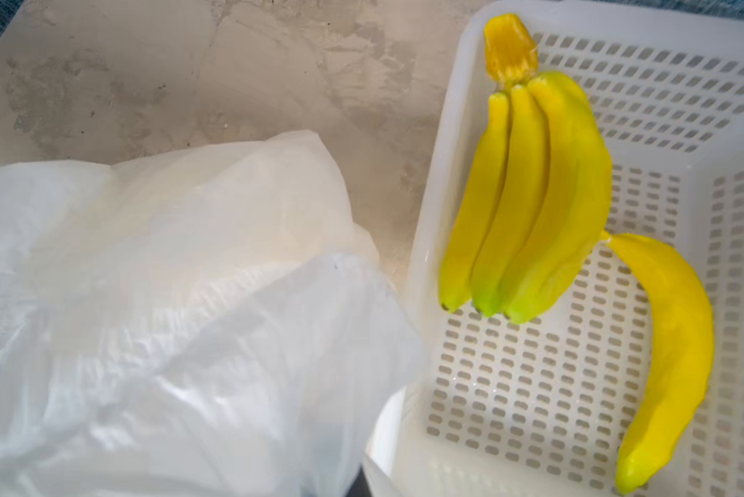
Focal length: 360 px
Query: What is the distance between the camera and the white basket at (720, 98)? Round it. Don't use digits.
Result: twenty-seven centimetres
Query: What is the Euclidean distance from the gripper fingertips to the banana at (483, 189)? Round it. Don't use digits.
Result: twenty-two centimetres
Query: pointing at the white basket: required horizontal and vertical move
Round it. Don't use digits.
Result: right twenty-nine centimetres, up six centimetres
